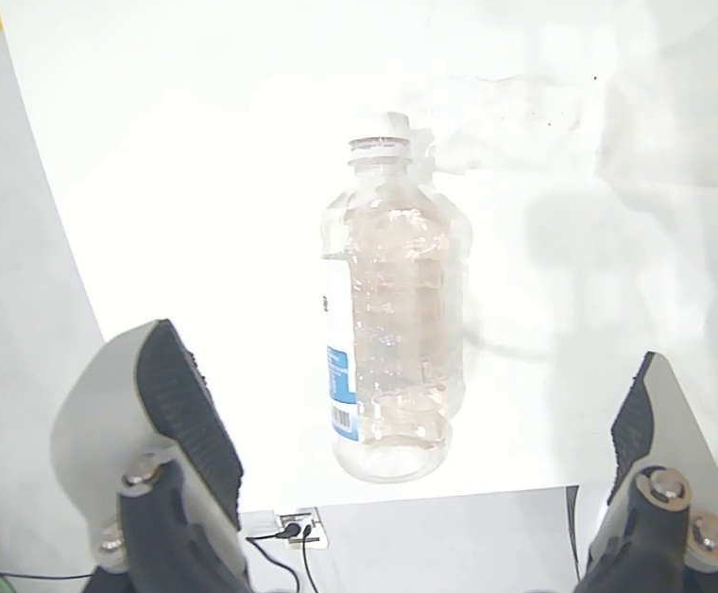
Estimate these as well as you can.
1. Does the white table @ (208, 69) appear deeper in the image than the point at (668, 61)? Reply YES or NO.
YES
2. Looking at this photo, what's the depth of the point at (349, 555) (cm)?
about 102.3 cm
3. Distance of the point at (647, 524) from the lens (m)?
about 0.069 m
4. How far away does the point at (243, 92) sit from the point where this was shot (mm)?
about 278 mm
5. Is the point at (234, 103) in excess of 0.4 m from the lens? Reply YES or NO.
NO
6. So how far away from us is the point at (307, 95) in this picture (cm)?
about 26.8 cm
